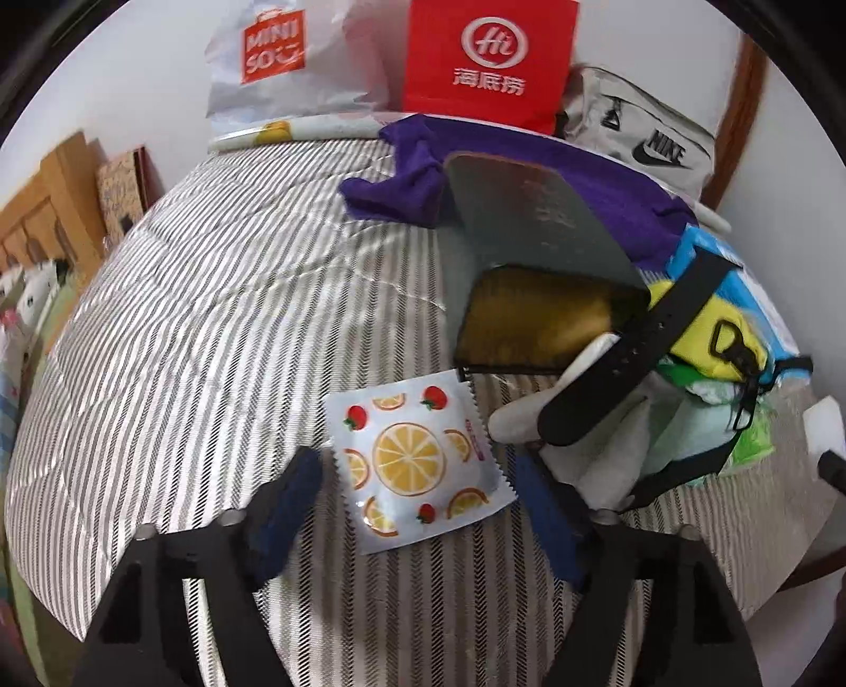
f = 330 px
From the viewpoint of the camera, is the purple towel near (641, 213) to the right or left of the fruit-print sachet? right
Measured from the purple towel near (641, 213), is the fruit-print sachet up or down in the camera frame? down
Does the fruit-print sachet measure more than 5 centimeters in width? yep
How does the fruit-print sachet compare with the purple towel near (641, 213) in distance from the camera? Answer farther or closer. closer
